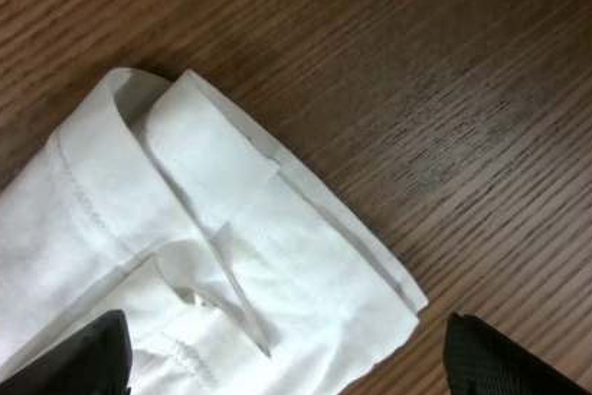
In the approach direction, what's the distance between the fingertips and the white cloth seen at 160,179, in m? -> 0.054 m
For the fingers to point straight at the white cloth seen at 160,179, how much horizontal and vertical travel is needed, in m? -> 0.042 m to the left, then 0.008 m up
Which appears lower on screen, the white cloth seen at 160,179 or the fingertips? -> the fingertips
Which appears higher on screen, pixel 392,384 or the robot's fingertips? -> the robot's fingertips
